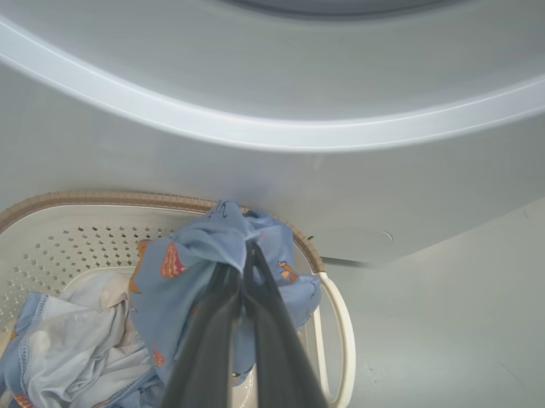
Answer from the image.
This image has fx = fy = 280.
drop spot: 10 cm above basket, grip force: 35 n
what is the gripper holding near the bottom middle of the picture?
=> a blue patterned cloth
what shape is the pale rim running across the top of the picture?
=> a curved arc
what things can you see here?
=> laundry basket, clothes, gripper, white machine, floor
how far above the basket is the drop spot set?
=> the drop spot is set 10 cm above the basket.
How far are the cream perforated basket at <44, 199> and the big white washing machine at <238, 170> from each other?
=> around 15.8 centimeters
